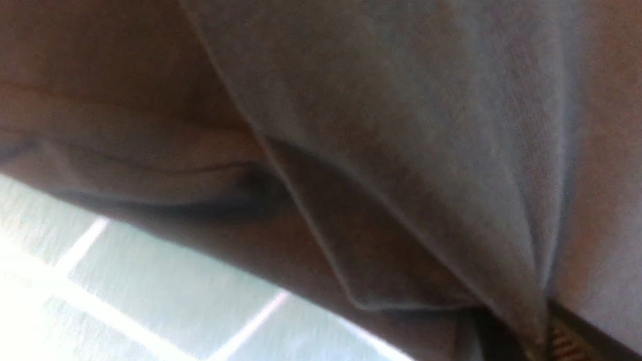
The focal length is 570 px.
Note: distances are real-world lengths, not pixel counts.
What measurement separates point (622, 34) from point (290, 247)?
87 mm

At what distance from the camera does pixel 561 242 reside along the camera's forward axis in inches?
5.10

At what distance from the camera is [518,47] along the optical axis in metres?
0.124

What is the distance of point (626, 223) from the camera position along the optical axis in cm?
13.0

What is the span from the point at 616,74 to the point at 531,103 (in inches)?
0.80

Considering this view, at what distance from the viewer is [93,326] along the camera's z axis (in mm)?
138

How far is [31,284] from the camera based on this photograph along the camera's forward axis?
133 mm

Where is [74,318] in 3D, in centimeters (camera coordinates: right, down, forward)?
(-6.1, 3.4, 13.7)

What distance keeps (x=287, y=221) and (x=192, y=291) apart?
3.0 centimetres

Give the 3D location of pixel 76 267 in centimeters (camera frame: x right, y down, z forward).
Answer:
(-5.8, 2.1, 13.3)

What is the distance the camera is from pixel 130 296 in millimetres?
137

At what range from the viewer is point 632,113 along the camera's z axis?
128 millimetres

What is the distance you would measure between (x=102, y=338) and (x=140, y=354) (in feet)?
0.034

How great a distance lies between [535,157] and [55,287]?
0.115 meters

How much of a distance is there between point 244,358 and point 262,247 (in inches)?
1.31

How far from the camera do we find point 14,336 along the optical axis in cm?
13.7

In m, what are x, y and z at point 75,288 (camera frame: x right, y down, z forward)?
(-0.059, 0.026, 0.135)

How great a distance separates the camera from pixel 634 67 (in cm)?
12.7
